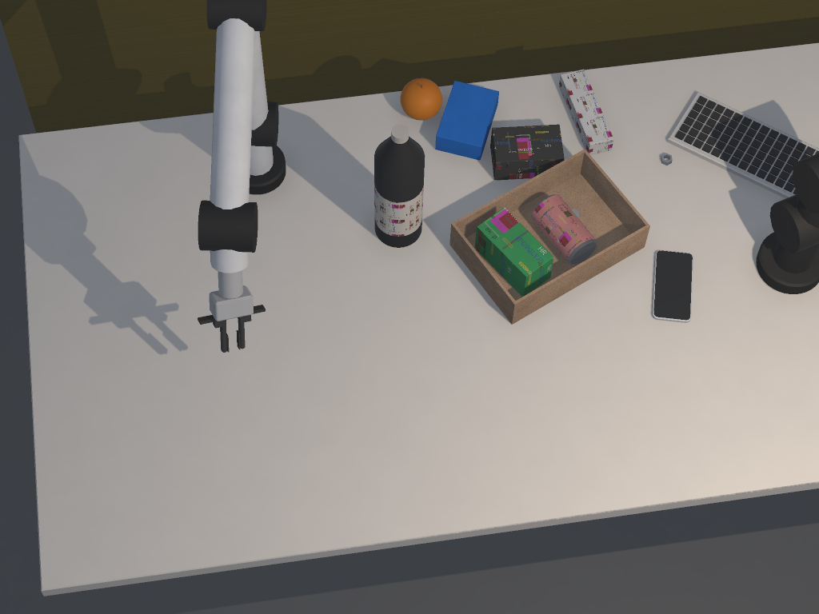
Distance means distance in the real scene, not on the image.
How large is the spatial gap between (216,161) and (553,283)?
661 mm

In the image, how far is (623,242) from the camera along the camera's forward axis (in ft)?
9.868

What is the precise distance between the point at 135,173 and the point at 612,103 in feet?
3.041

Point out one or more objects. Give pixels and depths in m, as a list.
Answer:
- phone [673,286]: 3.037 m
- can [564,229]: 3.024 m

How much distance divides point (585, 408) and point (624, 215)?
39.0 cm

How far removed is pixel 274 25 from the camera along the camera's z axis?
335.7 cm

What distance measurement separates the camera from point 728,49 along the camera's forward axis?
12.025 ft

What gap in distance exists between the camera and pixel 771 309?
3026mm

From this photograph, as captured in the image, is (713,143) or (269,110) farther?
(713,143)

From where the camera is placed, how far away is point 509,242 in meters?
2.993

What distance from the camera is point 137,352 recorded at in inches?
116.71

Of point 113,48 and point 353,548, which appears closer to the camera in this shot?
point 353,548

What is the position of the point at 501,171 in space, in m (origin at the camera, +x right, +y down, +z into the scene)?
(0.172, -0.254, 3.126)

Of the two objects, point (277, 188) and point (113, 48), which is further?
point (113, 48)

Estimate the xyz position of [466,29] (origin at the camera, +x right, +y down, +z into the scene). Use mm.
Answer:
(119, -577, 3462)

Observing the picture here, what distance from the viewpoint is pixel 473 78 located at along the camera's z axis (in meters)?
3.617

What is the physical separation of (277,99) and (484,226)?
765mm

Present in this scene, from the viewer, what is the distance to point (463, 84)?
3.202 metres
